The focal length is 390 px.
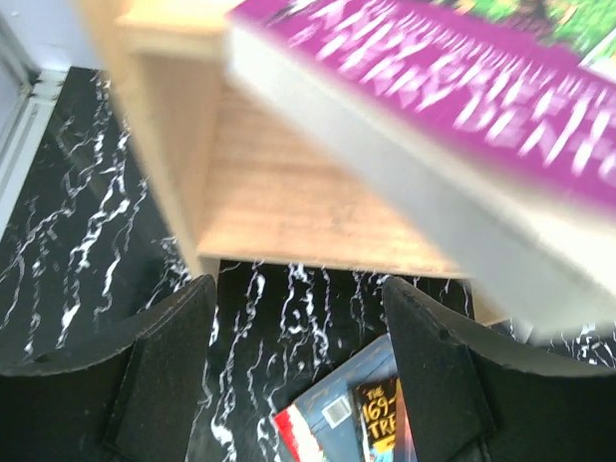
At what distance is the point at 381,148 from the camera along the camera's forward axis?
0.10 metres

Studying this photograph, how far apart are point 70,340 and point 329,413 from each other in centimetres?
32.7

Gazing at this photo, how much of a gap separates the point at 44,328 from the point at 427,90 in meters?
0.54

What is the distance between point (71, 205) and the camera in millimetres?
540

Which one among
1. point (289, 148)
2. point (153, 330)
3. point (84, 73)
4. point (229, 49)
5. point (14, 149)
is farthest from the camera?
point (84, 73)

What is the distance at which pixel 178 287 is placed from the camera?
51.6cm

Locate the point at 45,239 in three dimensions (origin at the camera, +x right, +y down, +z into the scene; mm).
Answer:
(-352, 11, 515)

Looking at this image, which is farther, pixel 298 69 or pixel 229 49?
pixel 229 49

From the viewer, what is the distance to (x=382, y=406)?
0.44m

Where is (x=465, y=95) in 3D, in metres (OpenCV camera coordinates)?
(0.039, -0.034, 0.096)

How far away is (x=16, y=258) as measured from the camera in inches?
19.70

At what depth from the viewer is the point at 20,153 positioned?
1.854 feet

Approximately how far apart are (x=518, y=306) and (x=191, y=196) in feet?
0.74

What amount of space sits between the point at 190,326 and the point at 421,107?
0.09m

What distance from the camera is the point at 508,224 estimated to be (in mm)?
91

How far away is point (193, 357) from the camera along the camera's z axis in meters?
0.12

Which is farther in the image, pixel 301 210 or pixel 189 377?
pixel 301 210

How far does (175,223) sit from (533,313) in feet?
0.75

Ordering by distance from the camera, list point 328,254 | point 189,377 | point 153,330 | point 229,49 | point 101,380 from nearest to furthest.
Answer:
point 101,380
point 153,330
point 189,377
point 229,49
point 328,254

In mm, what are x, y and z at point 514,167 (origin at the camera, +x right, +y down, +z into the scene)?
(47, -14, 87)

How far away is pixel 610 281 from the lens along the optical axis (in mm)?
86

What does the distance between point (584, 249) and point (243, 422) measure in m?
0.46

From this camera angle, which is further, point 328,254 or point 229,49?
point 328,254
